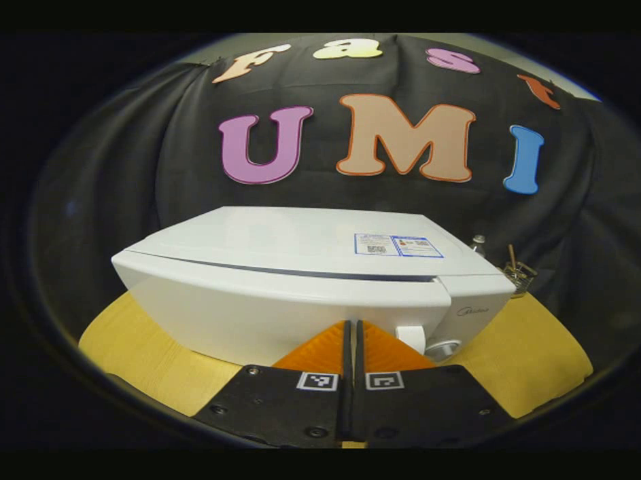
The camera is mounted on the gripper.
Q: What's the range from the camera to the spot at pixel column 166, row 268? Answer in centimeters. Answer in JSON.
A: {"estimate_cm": 15.9}
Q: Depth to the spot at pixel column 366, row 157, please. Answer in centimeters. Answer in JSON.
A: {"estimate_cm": 51.1}
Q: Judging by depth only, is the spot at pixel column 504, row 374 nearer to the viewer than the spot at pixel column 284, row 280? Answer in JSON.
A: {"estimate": false}
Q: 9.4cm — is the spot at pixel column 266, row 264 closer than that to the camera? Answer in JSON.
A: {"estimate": false}
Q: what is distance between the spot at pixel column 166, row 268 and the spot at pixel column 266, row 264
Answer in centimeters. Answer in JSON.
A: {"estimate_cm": 9.7}
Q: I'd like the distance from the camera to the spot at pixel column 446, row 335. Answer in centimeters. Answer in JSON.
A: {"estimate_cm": 16.6}
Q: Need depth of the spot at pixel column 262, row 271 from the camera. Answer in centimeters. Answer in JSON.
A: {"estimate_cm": 17.3}
